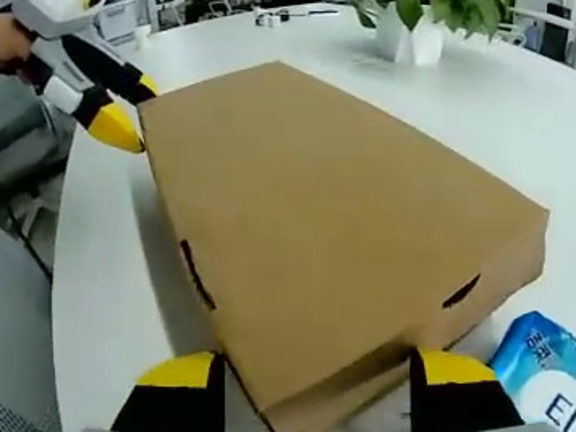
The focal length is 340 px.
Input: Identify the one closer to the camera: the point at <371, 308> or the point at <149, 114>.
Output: The point at <371, 308>.
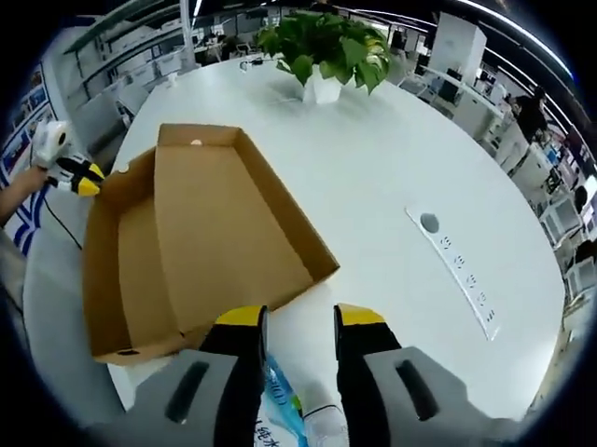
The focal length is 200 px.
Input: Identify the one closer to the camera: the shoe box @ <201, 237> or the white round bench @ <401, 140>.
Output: The shoe box.
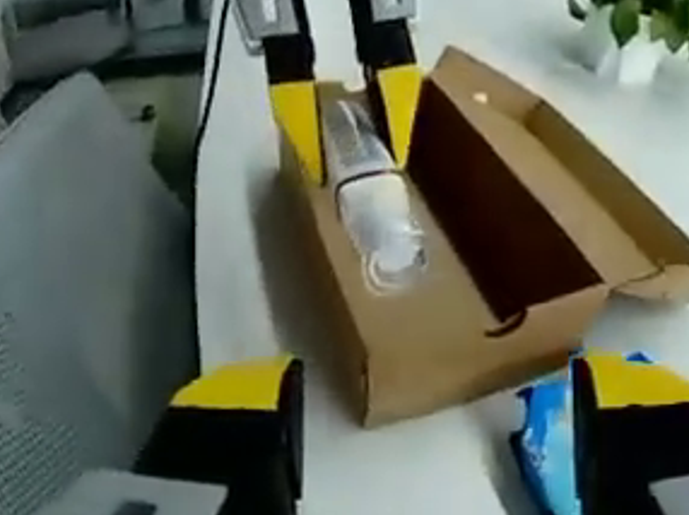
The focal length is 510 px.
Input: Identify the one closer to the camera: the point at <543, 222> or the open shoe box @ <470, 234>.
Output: The point at <543, 222>.
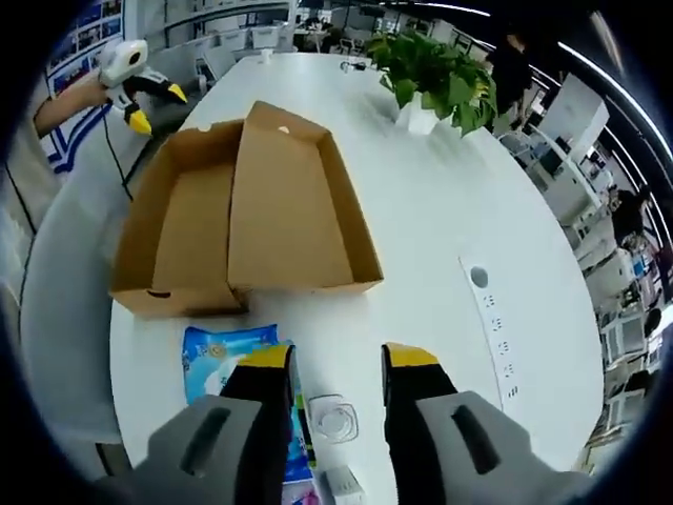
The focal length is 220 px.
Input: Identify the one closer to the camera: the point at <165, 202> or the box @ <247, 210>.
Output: The box @ <247, 210>.
